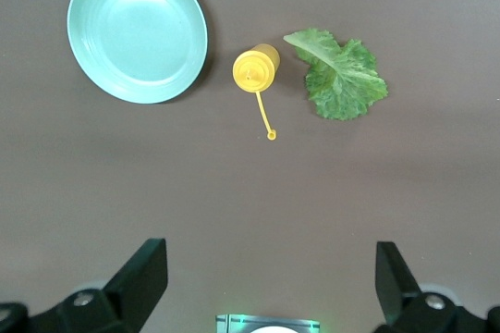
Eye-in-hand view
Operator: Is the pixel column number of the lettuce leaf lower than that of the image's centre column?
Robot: No.
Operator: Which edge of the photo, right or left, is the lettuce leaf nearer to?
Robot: Right.
